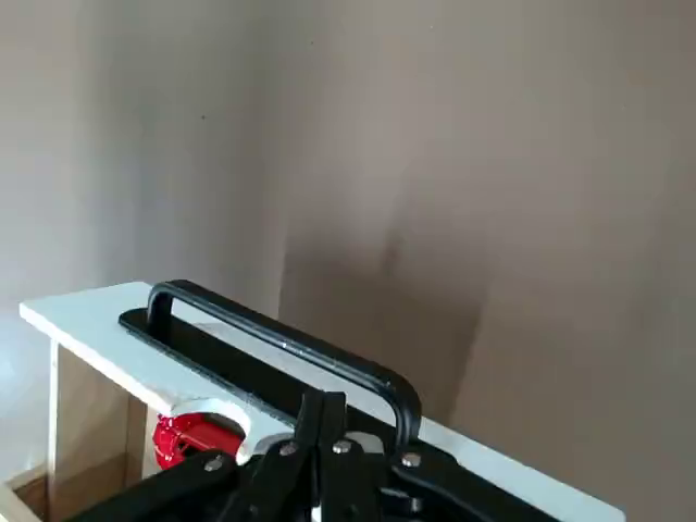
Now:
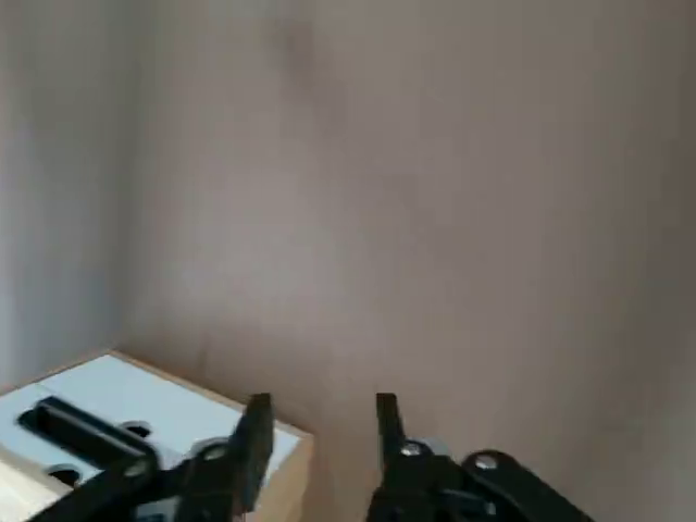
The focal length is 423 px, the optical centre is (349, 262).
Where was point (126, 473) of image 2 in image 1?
on the gripper
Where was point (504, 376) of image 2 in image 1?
out of view
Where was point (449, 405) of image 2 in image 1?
out of view
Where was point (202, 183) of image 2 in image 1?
[390, 128]
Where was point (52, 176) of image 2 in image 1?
[160, 141]
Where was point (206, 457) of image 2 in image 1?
on the gripper
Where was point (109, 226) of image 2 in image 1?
[234, 206]
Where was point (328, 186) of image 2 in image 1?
[666, 111]
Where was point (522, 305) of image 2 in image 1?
out of view
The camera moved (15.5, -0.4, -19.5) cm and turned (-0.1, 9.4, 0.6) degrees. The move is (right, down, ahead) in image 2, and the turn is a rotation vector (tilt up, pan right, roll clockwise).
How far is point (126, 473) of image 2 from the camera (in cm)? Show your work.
In image 1: it moves with the camera, so can't triangulate
Depth by eye ≈ 9.9 cm
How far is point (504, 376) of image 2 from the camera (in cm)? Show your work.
In image 1: out of view, so can't triangulate
Depth by eye ≈ 41.5 cm
